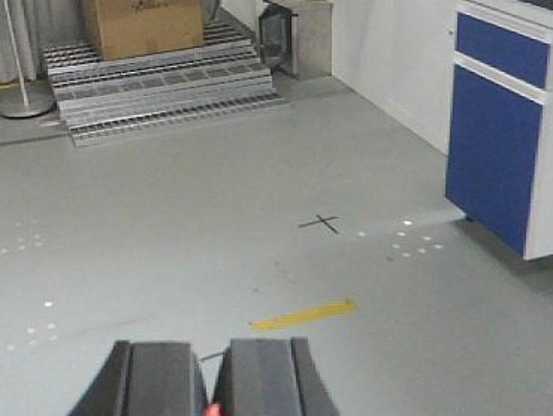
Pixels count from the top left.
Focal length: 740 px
(1) Is the spot at (93, 44) less than 840 cm out from the lens?
Solution: yes
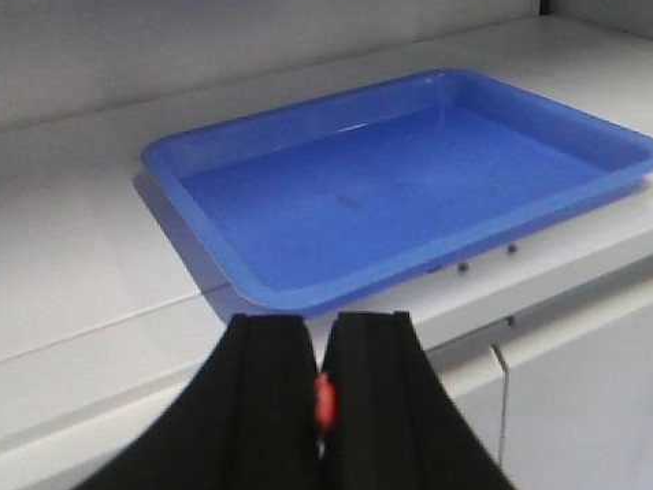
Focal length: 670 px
(2) Is the spot at (0, 383) less than 60 cm out from the lens?
Solution: yes
